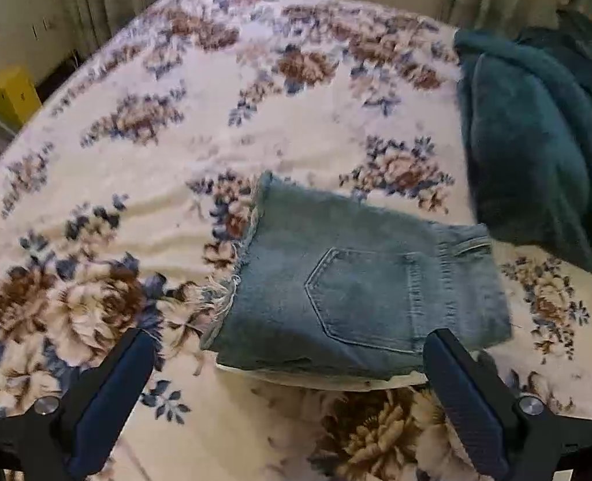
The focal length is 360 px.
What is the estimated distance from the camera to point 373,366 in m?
0.350

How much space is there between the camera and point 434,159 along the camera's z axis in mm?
709

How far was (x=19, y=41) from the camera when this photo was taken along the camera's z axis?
124.2 centimetres

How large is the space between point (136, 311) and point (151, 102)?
522 millimetres

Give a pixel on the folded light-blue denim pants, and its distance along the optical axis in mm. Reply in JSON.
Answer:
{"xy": [364, 295], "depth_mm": 399}

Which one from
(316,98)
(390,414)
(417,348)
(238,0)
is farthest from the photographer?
(238,0)

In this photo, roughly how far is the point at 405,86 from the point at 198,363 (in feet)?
2.636

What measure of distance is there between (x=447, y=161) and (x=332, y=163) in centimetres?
25.9

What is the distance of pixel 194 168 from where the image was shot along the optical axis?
0.640 m

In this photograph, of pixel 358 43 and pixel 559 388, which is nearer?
pixel 559 388

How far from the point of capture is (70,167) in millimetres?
633

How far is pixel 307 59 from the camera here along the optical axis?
878 mm

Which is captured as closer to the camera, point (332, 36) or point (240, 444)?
point (240, 444)

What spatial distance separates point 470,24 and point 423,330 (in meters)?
1.452

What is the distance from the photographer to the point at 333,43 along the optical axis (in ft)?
3.061

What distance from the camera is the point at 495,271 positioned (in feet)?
1.275

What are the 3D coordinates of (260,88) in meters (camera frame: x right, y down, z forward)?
(-0.084, -0.366, 0.798)

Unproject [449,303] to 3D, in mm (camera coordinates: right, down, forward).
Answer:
(180, 75, 385)
